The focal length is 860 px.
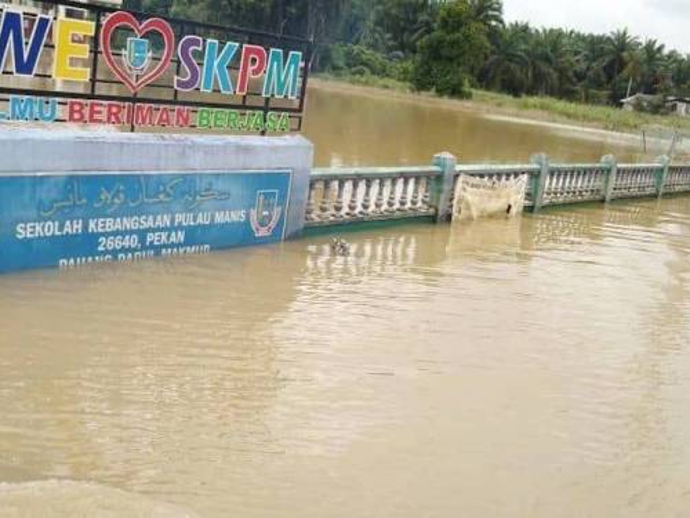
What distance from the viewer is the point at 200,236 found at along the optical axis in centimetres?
893

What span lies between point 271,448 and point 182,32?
4.88 meters

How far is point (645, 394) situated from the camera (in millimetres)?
6621

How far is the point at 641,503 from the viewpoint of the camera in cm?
491

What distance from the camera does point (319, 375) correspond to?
6.11 m

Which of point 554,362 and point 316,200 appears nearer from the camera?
point 554,362

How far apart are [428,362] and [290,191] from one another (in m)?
3.82

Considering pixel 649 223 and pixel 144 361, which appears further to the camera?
pixel 649 223

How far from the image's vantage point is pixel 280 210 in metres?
9.87

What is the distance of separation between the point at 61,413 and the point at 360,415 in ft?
6.00

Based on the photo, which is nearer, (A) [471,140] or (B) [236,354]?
(B) [236,354]

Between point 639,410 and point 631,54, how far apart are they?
76645 mm

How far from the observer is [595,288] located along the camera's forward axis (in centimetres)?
999

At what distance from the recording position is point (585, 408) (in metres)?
6.17

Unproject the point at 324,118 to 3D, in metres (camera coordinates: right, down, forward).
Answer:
(-0.81, -5.67, 34.60)

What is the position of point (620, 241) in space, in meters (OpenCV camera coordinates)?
(4.38, -0.29, 13.65)

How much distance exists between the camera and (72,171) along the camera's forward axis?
755 centimetres

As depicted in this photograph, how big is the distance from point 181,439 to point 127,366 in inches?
44.7

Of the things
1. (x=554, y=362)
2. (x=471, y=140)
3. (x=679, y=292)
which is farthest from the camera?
(x=471, y=140)

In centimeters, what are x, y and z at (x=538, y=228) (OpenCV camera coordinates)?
(312, -49, 1383)

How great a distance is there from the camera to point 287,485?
14.8 feet

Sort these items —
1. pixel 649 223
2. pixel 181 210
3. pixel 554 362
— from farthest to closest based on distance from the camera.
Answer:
pixel 649 223
pixel 181 210
pixel 554 362

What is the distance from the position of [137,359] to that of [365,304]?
2.71 metres
